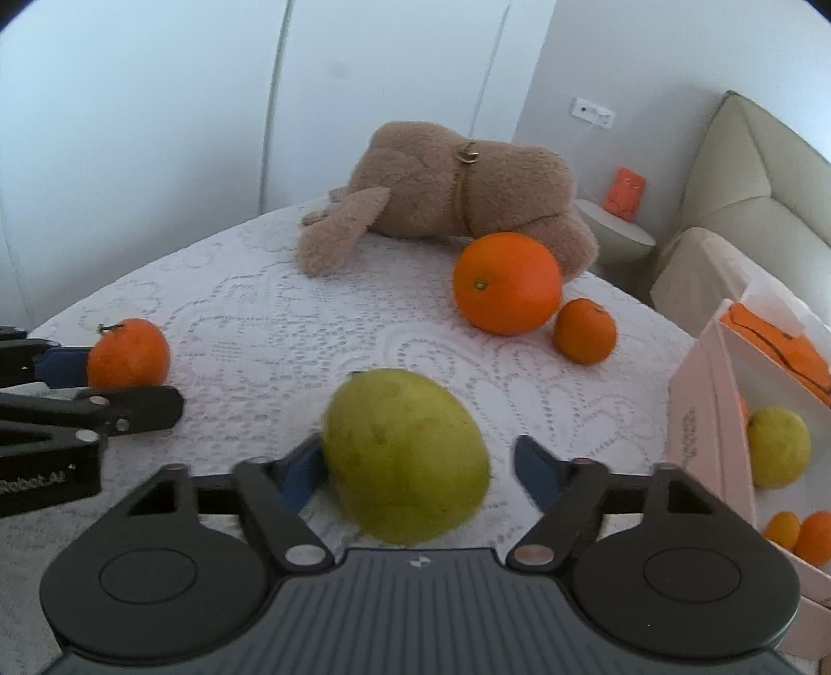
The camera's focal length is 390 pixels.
<question>Do you know how wide the green pear located at 408,462 is?</question>
<answer>about 4.6 cm</answer>
<question>Can you tell me whether the plush dog or the green pear located at 408,462 is closer to the camera?</question>
<answer>the green pear</answer>
<question>Say the depth of the small orange located at 584,329.</question>
<answer>about 24.0 cm</answer>
